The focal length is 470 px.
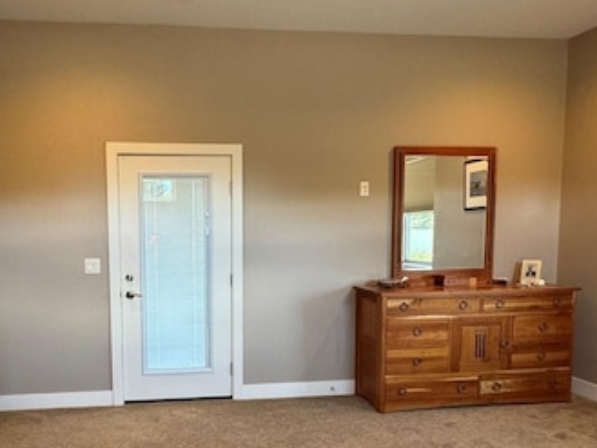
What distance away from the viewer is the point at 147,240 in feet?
11.4

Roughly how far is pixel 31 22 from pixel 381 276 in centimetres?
330

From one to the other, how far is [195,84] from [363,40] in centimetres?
138

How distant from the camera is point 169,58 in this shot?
11.7 ft

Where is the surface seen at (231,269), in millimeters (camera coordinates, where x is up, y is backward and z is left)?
(-363, -3659, 548)

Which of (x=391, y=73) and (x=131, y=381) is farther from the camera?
(x=391, y=73)

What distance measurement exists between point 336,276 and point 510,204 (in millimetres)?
1618

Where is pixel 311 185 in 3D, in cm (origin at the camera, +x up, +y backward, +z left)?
(28, -391, -5)

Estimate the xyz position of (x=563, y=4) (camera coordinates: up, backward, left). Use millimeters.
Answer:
(1466, -3881, -1726)

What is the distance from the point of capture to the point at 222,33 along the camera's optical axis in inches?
146

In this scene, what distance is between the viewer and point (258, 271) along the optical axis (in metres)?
3.76

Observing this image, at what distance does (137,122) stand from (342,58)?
5.51 feet

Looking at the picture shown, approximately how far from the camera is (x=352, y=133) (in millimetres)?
4025

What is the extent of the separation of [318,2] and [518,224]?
2.48 m

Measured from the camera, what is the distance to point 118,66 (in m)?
3.44

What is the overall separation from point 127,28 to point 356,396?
11.0 feet

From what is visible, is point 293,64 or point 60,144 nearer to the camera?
point 60,144

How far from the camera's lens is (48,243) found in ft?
10.6

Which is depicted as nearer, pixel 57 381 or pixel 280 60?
pixel 57 381

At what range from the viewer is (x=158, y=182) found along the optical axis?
351cm

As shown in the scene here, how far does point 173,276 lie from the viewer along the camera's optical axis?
353cm
